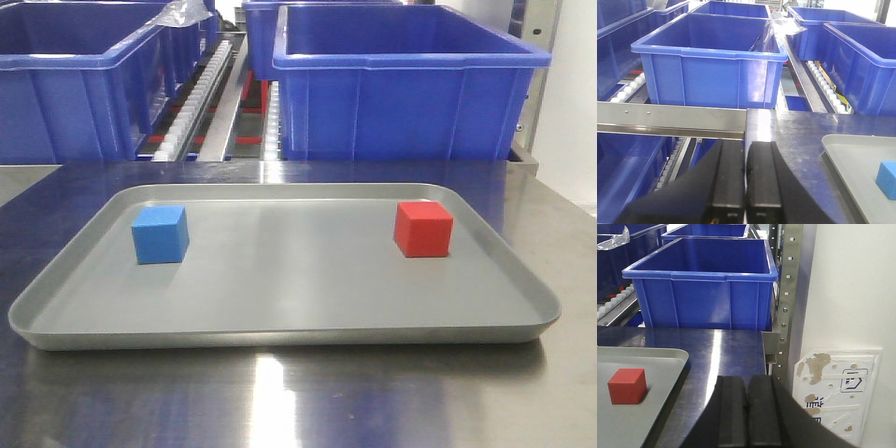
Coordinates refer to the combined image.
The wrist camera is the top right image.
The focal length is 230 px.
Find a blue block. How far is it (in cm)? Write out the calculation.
Pixel: (887, 179)
Edge pixels: (885, 161), (885, 195)
Size in pixels = 195 - 161 = 34 px
Real size: about 4.3 cm
Distance = focal length * real size / size in pixels = 230 * 4.3 / 34 = 29.1 cm
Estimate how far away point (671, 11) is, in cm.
99.2
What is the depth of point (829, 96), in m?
0.721
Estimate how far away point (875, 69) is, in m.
0.533
